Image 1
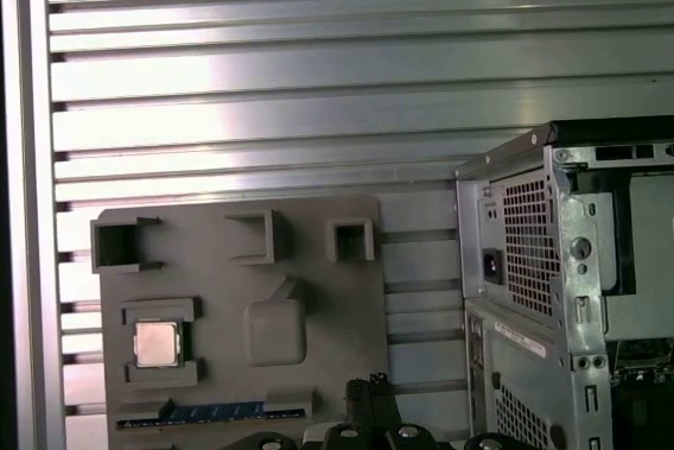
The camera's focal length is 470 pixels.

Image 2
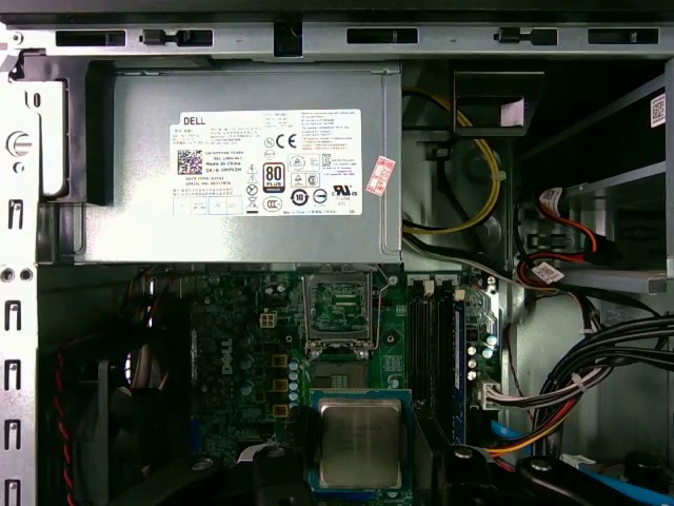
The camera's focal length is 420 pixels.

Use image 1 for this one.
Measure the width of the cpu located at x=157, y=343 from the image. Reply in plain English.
The width of the cpu located at x=157, y=343 is 1.4 in.
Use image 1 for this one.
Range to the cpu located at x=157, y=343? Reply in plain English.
From where the picture was taken, the cpu located at x=157, y=343 is about 13.7 in away.
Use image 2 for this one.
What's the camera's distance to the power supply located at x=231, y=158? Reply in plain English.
Seen from the camera, the power supply located at x=231, y=158 lies at a depth of 6.6 in.
